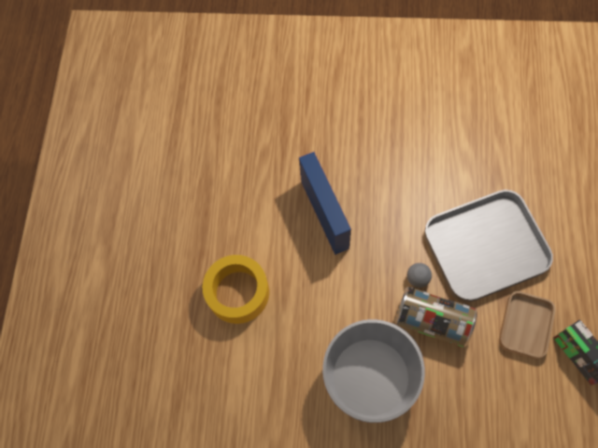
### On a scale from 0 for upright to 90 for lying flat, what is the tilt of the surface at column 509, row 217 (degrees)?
90 degrees

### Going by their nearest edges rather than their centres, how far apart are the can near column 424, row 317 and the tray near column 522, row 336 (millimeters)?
49 millimetres

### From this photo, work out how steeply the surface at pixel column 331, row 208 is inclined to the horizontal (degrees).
0 degrees

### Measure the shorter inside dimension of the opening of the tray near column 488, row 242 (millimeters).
156 millimetres

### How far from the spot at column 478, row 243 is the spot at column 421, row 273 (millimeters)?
133 millimetres

